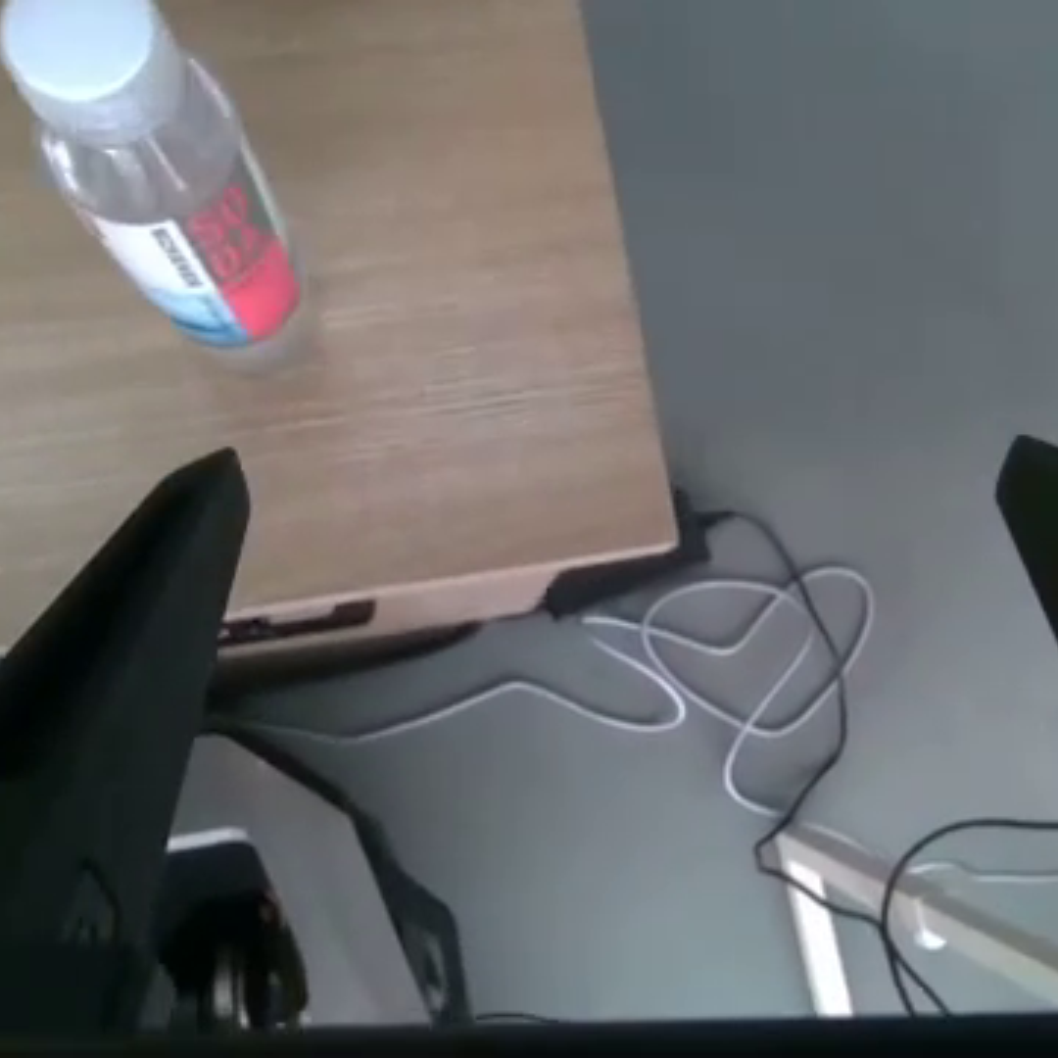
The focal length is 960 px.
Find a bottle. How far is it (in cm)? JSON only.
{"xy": [157, 177], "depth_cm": 26.3}
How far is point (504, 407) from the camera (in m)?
0.439
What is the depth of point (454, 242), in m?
0.451
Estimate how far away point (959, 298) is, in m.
1.301
